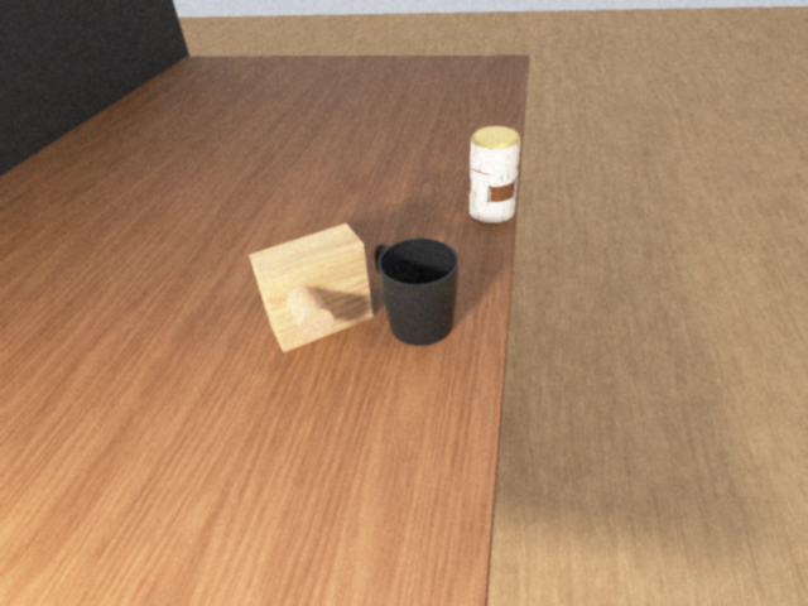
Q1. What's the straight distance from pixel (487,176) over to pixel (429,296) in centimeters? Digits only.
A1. 25.9

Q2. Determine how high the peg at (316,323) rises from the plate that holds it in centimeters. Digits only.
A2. 4.5

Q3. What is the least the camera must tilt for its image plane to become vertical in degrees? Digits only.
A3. 41

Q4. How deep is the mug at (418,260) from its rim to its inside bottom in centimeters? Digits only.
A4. 8.7

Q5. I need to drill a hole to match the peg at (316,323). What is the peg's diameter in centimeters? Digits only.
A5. 3.6

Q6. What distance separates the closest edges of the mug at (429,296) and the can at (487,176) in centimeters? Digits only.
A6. 18.3

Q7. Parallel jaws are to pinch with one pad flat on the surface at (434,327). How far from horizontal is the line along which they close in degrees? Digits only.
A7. 5

